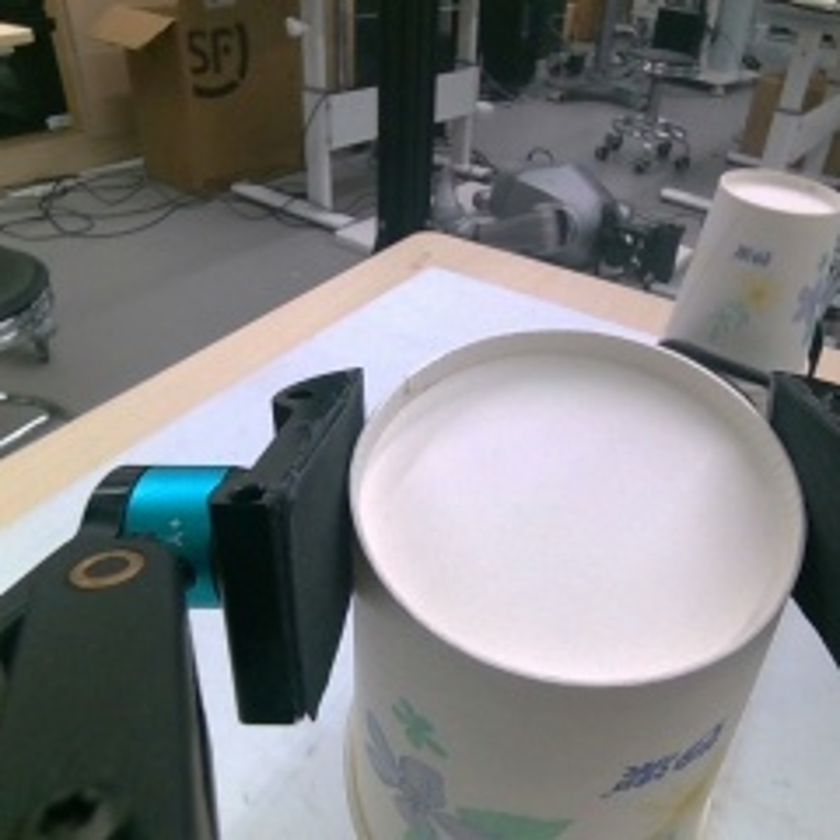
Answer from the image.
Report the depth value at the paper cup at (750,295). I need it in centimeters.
32.3 cm.

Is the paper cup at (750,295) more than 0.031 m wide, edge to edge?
Yes.

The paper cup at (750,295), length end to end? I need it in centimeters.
8.6 cm.

